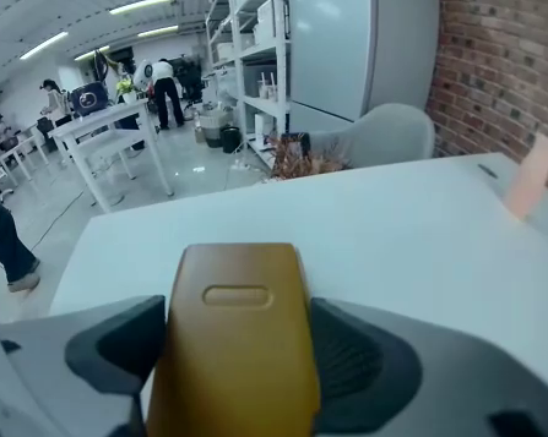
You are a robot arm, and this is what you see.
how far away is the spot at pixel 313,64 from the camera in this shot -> 0.704 meters
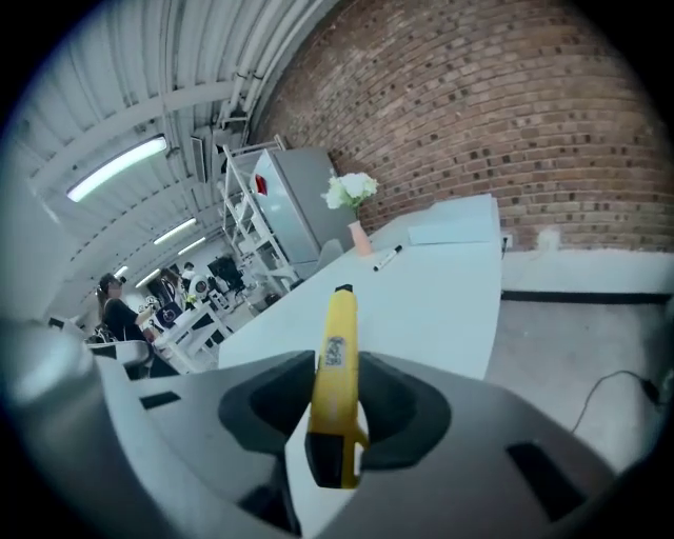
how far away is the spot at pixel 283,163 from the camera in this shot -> 0.943 meters
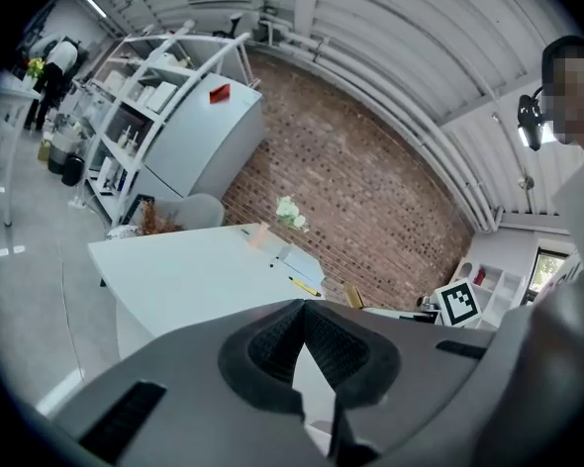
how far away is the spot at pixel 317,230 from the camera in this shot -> 1.510 meters
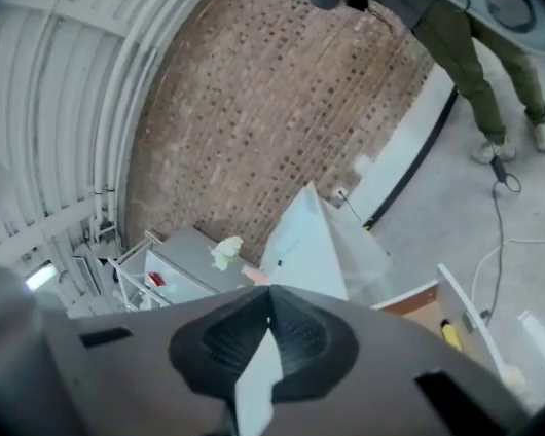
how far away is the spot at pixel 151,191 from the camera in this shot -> 1.502 meters
